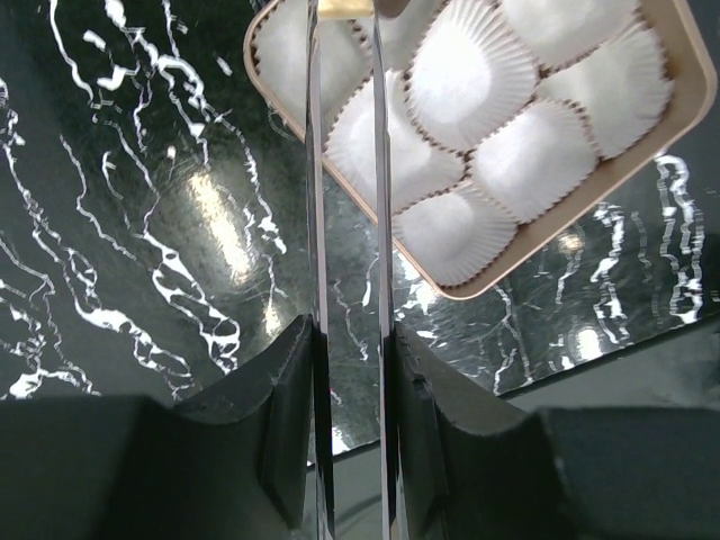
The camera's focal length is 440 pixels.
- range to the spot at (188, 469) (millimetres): 45
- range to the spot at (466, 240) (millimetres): 290
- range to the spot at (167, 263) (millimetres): 285
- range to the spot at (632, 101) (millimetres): 263
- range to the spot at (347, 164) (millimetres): 248
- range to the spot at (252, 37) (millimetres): 206
